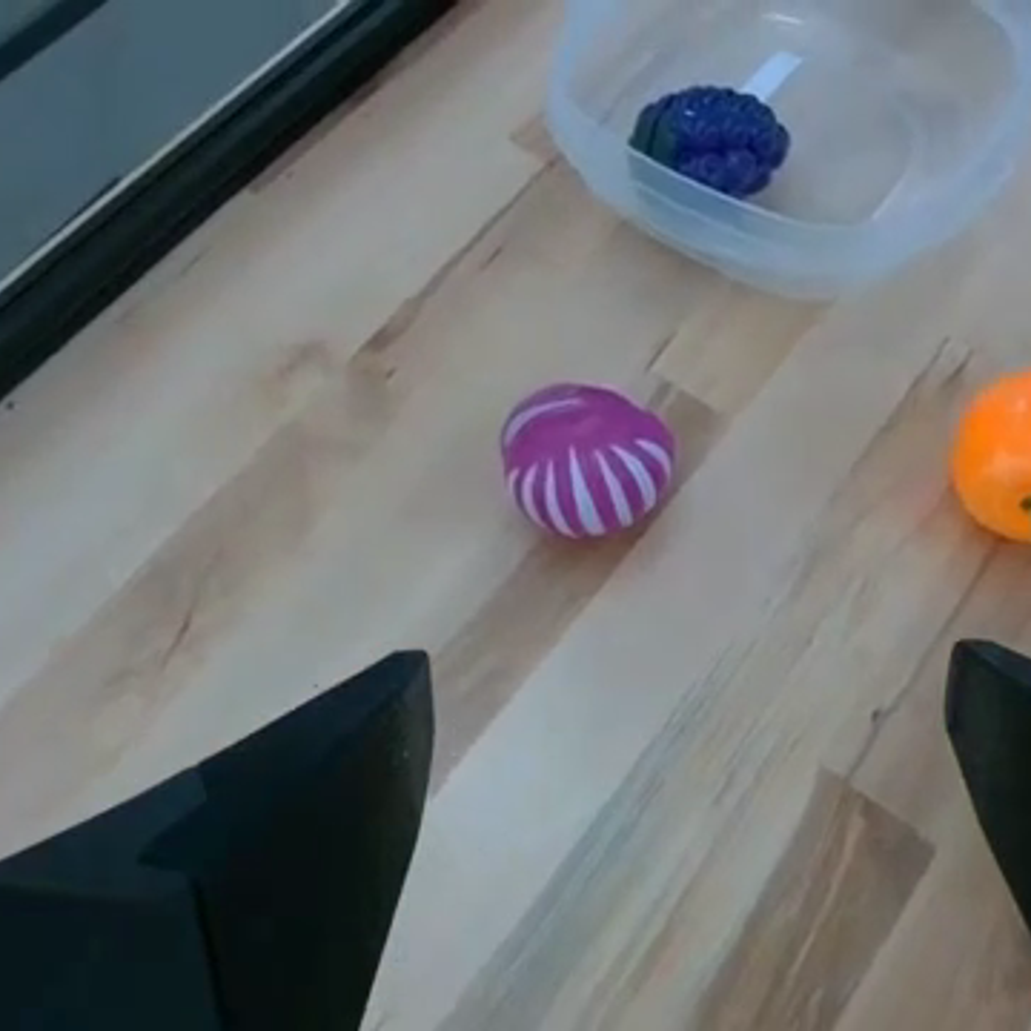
Q1. How much jaw opening does the ball at [588, 445] require in cm? Round it.
A1. 5

